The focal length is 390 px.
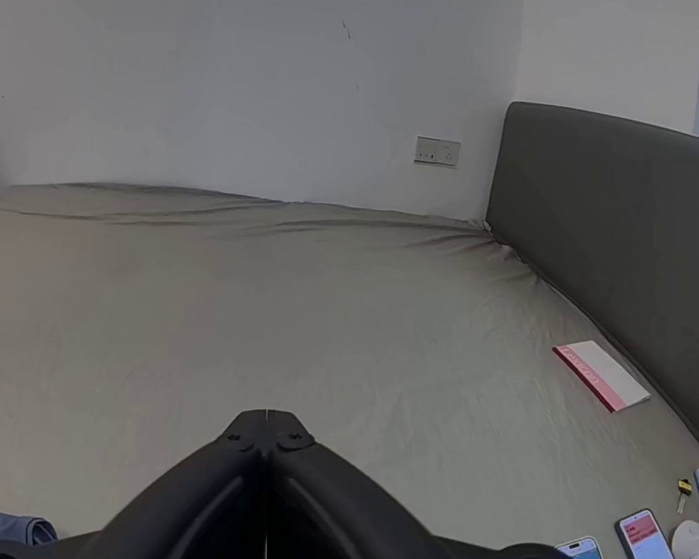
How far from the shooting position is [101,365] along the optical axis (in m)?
0.51

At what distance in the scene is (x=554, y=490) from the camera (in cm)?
46.1

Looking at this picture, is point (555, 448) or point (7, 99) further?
point (7, 99)

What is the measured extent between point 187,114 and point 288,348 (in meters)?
1.00

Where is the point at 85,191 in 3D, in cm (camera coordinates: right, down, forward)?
(-96.6, -32.0, 118.2)

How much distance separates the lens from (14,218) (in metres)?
0.90

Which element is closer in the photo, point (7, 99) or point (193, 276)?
point (193, 276)

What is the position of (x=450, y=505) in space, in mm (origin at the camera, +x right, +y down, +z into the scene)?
(137, 279, 433)

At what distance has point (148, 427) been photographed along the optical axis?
0.44 meters

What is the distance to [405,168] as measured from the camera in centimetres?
142.8

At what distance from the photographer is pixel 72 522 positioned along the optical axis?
291 mm

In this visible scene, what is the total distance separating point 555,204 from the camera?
1.09 metres

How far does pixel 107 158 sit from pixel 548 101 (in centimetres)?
162.0

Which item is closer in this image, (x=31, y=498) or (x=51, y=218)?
(x=31, y=498)

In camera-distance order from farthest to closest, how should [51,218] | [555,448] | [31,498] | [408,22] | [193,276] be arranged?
[408,22]
[51,218]
[193,276]
[555,448]
[31,498]

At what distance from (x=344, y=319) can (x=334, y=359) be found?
129 millimetres

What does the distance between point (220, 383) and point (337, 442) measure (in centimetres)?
19.5

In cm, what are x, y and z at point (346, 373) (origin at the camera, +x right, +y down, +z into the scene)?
(-0.2, 15.4, 63.1)

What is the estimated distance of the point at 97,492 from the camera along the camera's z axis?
0.34 metres

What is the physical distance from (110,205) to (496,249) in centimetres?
131.5

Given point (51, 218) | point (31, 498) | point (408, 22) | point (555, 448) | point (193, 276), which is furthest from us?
point (408, 22)

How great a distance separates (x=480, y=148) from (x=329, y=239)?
0.76 metres

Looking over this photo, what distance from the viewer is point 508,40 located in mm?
1252
